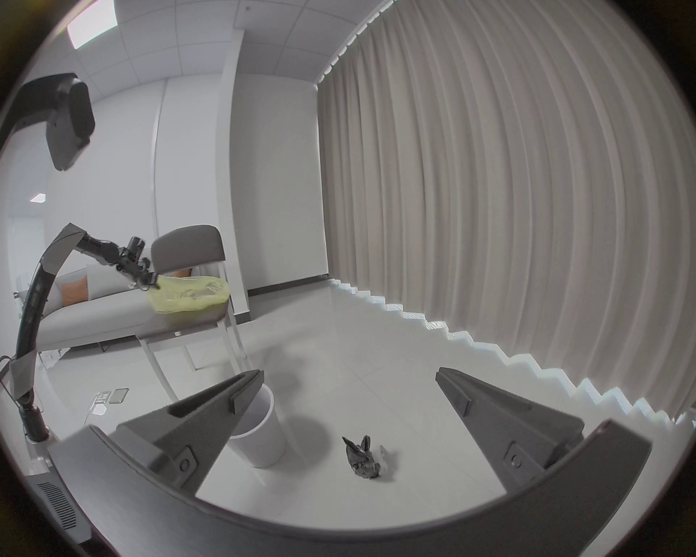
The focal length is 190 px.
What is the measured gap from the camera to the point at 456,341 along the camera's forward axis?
105.1cm

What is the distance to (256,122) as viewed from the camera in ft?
5.731

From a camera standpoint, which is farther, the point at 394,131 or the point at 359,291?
the point at 359,291

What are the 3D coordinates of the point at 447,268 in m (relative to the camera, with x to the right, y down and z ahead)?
(0.648, -0.073, 1.153)

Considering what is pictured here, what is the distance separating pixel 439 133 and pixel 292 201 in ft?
5.919

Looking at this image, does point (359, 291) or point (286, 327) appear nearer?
point (286, 327)

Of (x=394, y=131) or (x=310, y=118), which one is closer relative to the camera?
(x=394, y=131)

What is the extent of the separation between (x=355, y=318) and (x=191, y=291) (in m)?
1.142

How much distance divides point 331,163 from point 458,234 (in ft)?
5.801

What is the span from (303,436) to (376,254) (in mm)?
1468

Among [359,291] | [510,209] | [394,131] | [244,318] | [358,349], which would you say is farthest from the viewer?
[359,291]

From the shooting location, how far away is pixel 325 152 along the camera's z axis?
6.903 feet

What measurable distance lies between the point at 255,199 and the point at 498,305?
2460 mm

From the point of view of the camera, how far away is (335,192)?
206.4cm

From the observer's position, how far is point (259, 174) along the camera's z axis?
193.1cm

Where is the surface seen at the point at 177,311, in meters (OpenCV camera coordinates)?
(-0.648, 0.121, 0.554)

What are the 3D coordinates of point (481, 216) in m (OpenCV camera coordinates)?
(0.731, -0.343, 0.871)

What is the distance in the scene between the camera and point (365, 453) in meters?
0.395

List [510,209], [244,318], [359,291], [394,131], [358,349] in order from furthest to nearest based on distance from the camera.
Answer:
[359,291] > [244,318] > [394,131] > [358,349] > [510,209]

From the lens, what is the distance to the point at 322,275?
2.607m

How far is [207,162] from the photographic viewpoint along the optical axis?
1222 millimetres

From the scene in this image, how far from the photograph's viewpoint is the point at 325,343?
1.175 m

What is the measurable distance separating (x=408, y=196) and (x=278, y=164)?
5.644 feet
